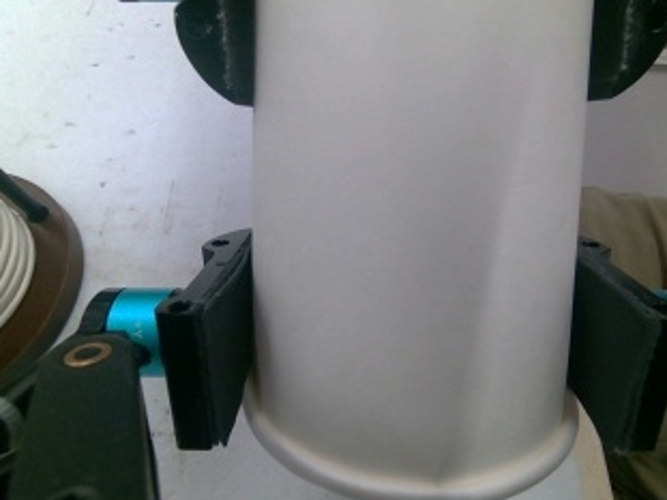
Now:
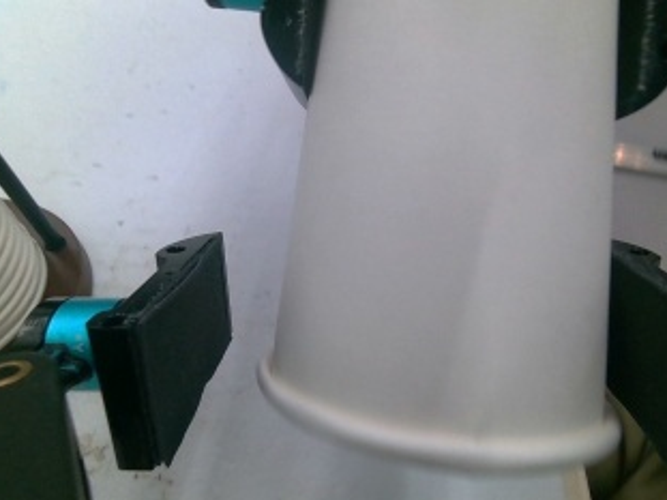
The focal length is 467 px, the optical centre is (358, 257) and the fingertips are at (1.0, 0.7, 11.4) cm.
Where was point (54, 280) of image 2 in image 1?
[42, 251]
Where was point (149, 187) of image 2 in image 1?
[127, 143]
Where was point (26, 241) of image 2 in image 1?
[10, 219]
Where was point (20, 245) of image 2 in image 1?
[5, 226]
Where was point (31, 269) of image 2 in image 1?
[16, 245]
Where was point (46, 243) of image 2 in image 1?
[27, 215]
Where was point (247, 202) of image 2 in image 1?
[230, 149]
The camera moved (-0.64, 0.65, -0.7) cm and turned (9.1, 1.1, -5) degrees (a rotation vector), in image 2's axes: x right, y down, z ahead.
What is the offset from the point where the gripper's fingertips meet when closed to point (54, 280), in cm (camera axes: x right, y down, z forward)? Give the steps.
Match in image 1: (42, 251)
Lens distortion: small
Without the rotation = (42, 251) rotated by (-9.1, -1.1, 5) degrees = (25, 297)
Parallax in x = 25 - 54 = -29 px
Pixels from centre = 25 - 358 = -333 px
Depth = (focal length · move right - pixels from centre · move ahead) / parallax = (467 · (-0.64) - (-333) · (-0.7)) / (-29) = (-298.88 - 233.1) / (-29) = -531.98 / (-29) = 18.3 cm
Right of the camera = (x - centre x) · depth / focal length = (54 - 358) · 18.3 / 467 = -11.9 cm
Down from the camera = (y - centre y) · depth / focal length = (280 - 257) · 18.3 / 467 = 0.9 cm
From the fingertips = (right, down, depth) - fingertips = (-11.9, 0.9, 18.3) - (1.0, 0.7, 11.4) = (-12.9, 0.2, 6.9) cm
Between the fingers? no
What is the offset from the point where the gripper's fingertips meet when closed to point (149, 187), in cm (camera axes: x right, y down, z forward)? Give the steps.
Match in image 1: (127, 143)
Lens distortion: small
Without the rotation = (127, 143) rotated by (-9.1, -1.1, 5) degrees = (130, 199)
Parallax in x = 130 - 149 = -19 px
Pixels from centre = 130 - 358 = -228 px
Depth = (focal length · move right - pixels from centre · move ahead) / parallax = (467 · (-0.64) - (-228) · (-0.7)) / (-19) = (-298.88 - 159.6) / (-19) = -458.48 / (-19) = 24.1 cm
Right of the camera = (x - centre x) · depth / focal length = (149 - 358) · 24.1 / 467 = -10.8 cm
Down from the camera = (y - centre y) · depth / focal length = (187 - 257) · 24.1 / 467 = -3.6 cm
From the fingertips = (right, down, depth) - fingertips = (-10.8, -3.6, 24.1) - (1.0, 0.7, 11.4) = (-11.8, -4.3, 12.7) cm
Between the fingers? no
